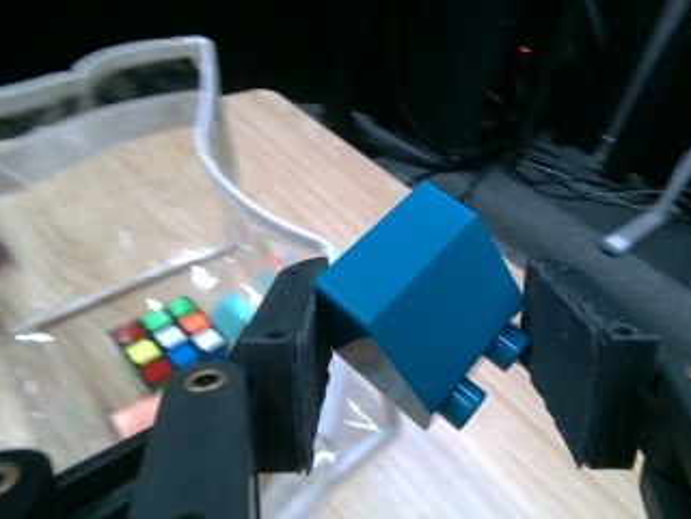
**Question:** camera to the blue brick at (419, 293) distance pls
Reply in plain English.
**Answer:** I'd say 0.08 m.

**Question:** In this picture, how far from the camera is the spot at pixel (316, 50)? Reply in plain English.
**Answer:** Estimated at 1.80 m.

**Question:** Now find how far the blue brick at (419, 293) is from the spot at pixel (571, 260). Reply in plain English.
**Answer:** They're about 1.62 m apart.

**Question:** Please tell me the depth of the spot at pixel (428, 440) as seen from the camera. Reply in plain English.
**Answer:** It's 0.35 m away.

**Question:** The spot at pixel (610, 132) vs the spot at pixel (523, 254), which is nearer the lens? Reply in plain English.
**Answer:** That would be the spot at pixel (523, 254).

